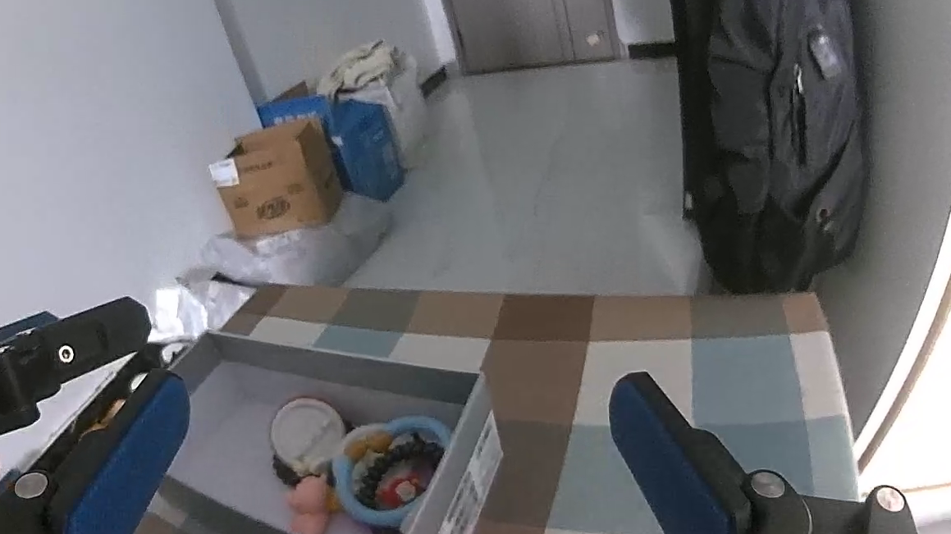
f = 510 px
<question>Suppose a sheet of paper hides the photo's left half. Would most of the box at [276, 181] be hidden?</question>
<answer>yes</answer>
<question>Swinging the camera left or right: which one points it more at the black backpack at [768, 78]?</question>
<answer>right</answer>
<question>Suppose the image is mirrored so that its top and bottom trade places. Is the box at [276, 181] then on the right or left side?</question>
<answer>left</answer>
